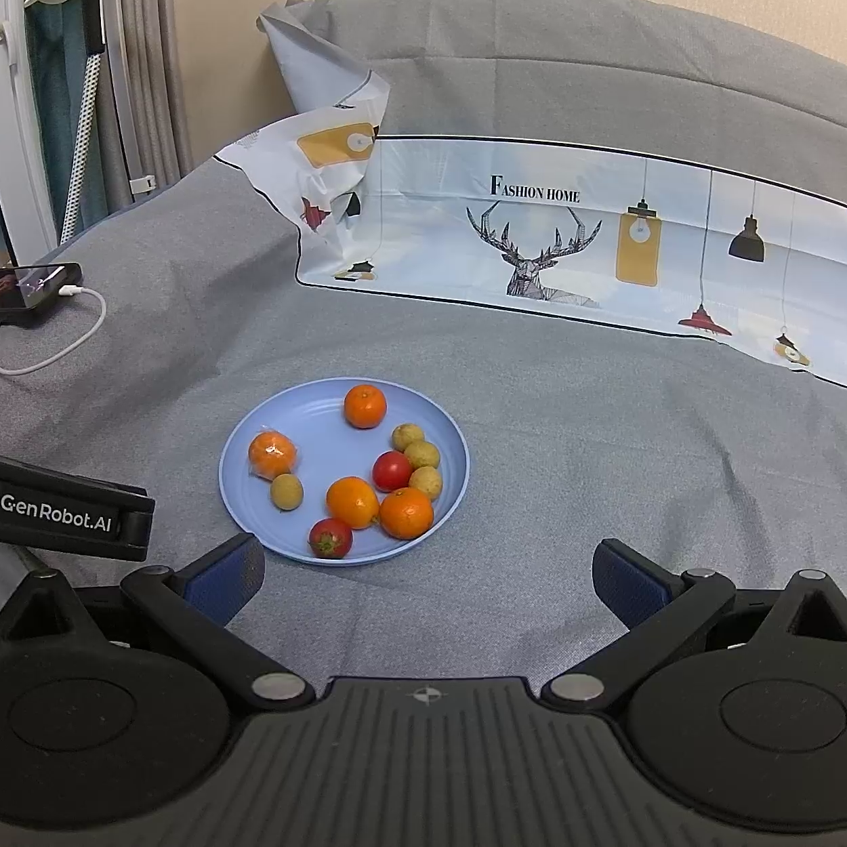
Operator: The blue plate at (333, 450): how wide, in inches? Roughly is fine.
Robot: 8 in
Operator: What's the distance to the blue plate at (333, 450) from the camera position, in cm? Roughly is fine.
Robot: 42 cm
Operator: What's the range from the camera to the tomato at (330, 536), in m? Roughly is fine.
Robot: 0.33 m
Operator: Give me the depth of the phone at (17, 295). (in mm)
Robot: 303 mm
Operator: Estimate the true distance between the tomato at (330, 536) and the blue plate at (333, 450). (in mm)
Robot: 107 mm
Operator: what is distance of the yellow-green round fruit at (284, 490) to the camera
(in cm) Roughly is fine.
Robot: 37 cm
